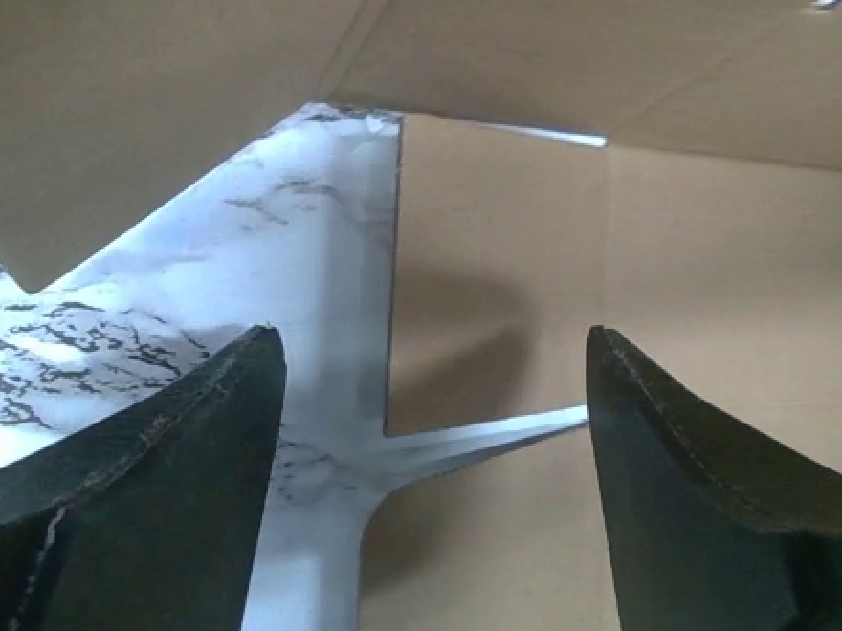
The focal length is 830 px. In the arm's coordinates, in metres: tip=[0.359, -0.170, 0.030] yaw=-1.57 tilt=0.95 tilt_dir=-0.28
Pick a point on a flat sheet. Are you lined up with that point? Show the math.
Flat sheet: at (802, 327)
Going straight down, the gripper lands at: (406, 338)
Error right in the picture ≈ 0.100 m
Error up in the picture ≈ -0.001 m
Picture right, in the arm's axes = (cos(yaw), sin(yaw)) = (cos(-1.57), sin(-1.57)) = (0.001, -1.000)
Picture up, in the arm's axes = (-sin(yaw), cos(yaw)) = (1.000, 0.001)
Move = error right × picture right + error up × picture up = 0.100 × (0.001, -1.000) + (-0.001) × (1.000, 0.001) = (-0.001, -0.100) m
New position = tip + move = (0.359, -0.170) + (-0.001, -0.100) = (0.358, -0.270) m
Length of the move = √((-0.001)² + (-0.100)²) = 0.100 m
Lined up (within 0.02 m)? 0.100 ≥ 0.02, so no
